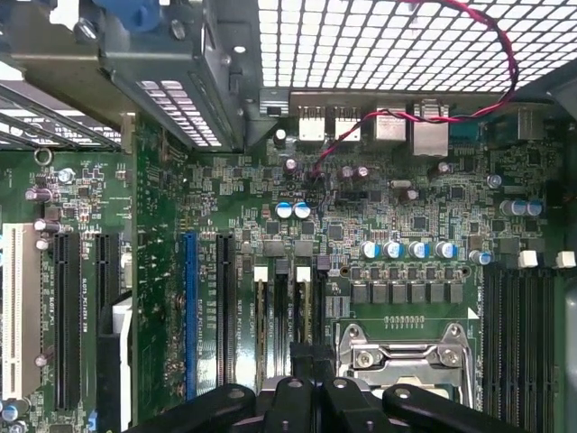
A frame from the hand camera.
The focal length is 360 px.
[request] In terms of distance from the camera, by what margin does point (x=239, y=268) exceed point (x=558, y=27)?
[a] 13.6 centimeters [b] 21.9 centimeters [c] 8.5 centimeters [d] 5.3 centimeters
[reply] [c]
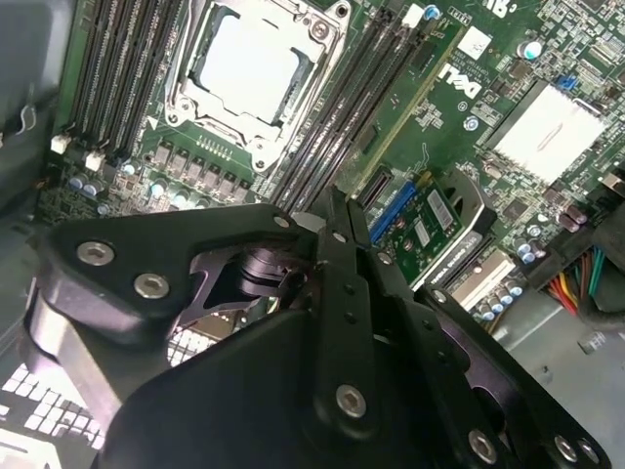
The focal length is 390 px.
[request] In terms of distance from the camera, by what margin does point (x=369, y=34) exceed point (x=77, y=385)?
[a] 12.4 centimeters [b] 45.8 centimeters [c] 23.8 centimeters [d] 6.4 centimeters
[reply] [a]
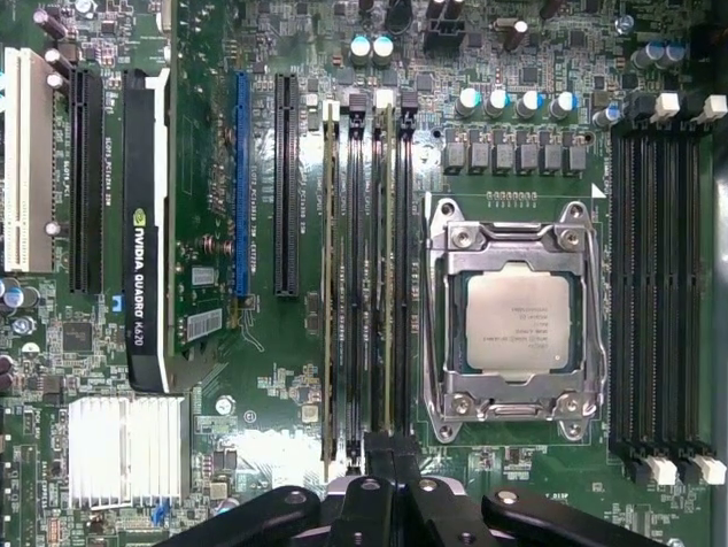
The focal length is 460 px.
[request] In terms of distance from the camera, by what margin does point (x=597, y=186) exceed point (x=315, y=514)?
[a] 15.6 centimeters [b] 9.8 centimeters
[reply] [b]
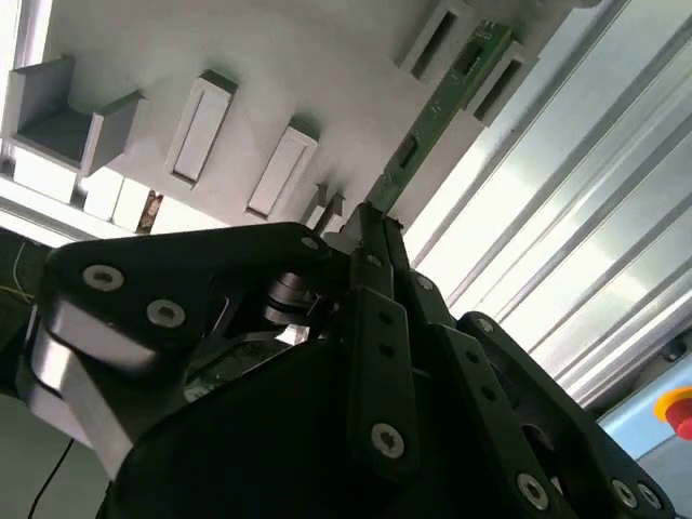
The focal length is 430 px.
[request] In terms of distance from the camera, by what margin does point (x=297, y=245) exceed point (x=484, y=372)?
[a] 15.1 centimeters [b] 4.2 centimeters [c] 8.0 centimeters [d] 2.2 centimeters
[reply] [d]
